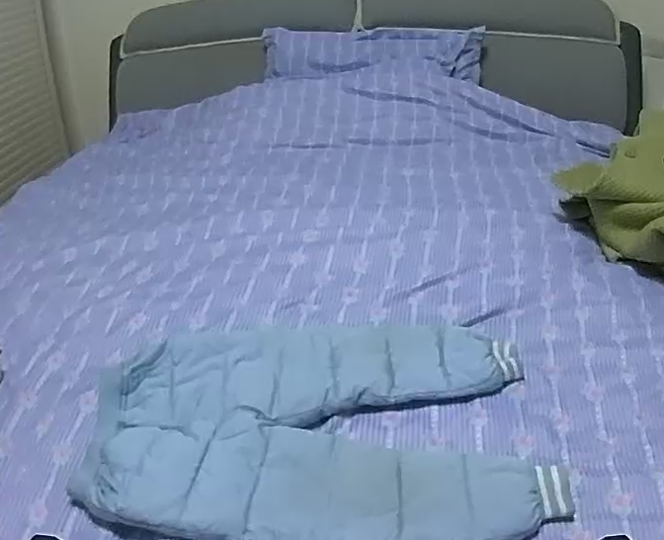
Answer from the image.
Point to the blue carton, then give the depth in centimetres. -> The camera can't see the blue carton from here.
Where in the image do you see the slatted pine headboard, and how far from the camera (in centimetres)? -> I don't see any slatted pine headboard in this image.
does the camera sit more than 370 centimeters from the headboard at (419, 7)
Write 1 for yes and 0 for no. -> 0
